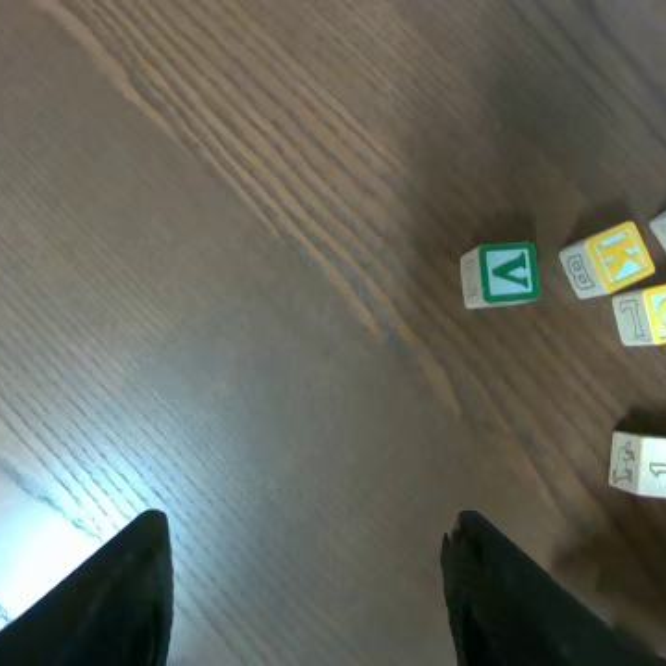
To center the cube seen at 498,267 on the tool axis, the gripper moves 10.0 centimeters to the right and 3.3 centimeters down.
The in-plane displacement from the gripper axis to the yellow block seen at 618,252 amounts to 16.4 centimeters to the right and 2.7 centimeters down.
